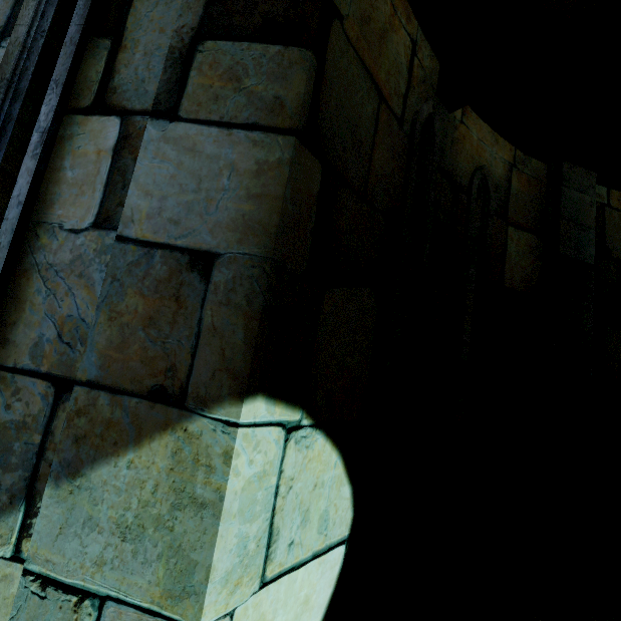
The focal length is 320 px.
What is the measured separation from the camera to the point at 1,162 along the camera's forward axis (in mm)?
1476

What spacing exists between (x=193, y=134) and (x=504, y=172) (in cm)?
300

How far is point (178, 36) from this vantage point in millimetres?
1476

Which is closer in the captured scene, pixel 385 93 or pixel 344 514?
pixel 344 514

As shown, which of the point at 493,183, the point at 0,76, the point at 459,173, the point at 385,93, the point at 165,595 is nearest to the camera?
the point at 165,595

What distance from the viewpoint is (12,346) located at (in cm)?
128

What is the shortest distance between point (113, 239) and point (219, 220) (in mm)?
449

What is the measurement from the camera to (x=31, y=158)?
1.39 metres

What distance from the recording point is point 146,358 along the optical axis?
1208mm

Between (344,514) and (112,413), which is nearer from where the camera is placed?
(112,413)

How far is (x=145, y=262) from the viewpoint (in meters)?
1.28

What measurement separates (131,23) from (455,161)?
2376 millimetres

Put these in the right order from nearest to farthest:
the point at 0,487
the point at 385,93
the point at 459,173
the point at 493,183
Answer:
1. the point at 0,487
2. the point at 385,93
3. the point at 459,173
4. the point at 493,183

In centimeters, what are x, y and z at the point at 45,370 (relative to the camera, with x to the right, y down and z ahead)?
(-104, 24, 124)

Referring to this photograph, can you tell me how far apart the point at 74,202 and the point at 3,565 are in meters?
1.39

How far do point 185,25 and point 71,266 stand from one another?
1217 millimetres

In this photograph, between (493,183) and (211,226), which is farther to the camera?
(493,183)

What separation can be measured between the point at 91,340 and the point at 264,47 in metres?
1.44

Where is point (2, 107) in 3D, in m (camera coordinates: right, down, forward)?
(-1.44, -0.95, 1.49)

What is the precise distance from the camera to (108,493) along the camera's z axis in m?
1.13

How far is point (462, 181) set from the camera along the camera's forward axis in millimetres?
2755

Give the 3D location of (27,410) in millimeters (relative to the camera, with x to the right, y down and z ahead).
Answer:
(-1089, 386, 1217)

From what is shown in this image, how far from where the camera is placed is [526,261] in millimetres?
3157
